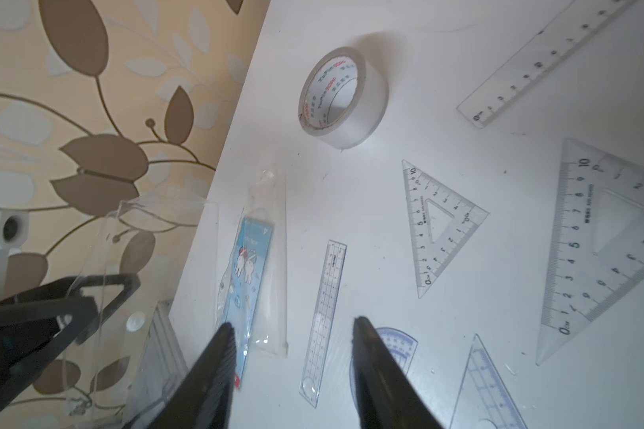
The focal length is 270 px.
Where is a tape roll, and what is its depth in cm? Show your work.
Position in the image: (325, 109)
Opposite edges: (307, 79), (382, 116)
Span in pixels = sqrt((382 - 307)^2 + (116 - 79)^2) = 84 px
Actual span: about 10.0 cm
Distance from the camera = focal length * actual span / span in pixels = 270 * 10.0 / 84 = 32.1 cm
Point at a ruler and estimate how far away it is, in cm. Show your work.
Position in the image: (576, 17)
Opposite edges: (550, 21), (574, 50)
Span in pixels = sqrt((574 - 550)^2 + (50 - 21)^2) = 38 px
Actual span: about 2.8 cm
Distance from the camera = focal length * actual span / span in pixels = 270 * 2.8 / 38 = 19.9 cm
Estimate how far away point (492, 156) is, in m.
0.209
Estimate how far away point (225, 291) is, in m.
0.441
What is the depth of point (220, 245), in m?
0.489
